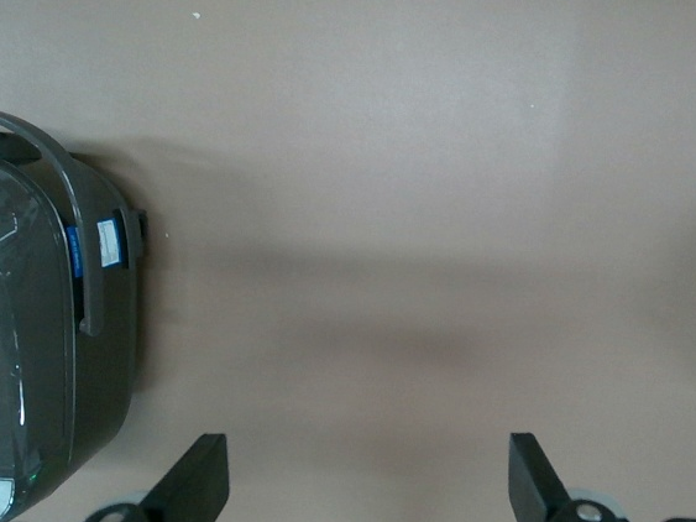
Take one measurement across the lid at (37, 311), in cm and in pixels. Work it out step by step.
Real size ~ 28.8 cm
Edges: (37, 187), (37, 492)
Apparent size = 492 - 187 = 305 px
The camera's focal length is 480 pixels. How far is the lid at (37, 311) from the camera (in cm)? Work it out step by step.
Distance from the camera = focal length * real size / apparent size = 480 * 28.8 / 305 = 45.3 cm
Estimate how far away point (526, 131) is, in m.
0.522
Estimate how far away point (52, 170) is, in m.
0.432
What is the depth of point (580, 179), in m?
0.529
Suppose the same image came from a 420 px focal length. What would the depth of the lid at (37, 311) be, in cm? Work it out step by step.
Distance from the camera = focal length * real size / apparent size = 420 * 28.8 / 305 = 39.7 cm
